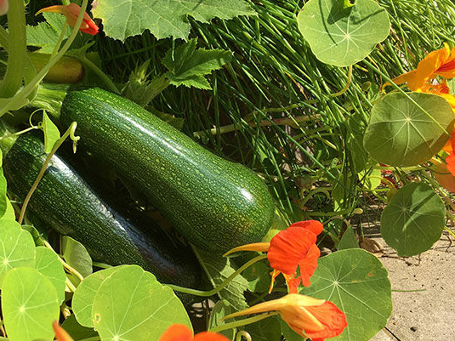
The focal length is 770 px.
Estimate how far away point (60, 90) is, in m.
0.697
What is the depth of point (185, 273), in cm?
69.4
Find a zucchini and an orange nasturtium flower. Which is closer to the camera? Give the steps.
Zucchini: at (172, 171), depth ≈ 67.2 cm
Orange nasturtium flower: at (291, 252), depth ≈ 52.8 cm
Depths: 52.8 < 67.2
Closer to the camera: orange nasturtium flower
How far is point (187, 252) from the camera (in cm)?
71.7
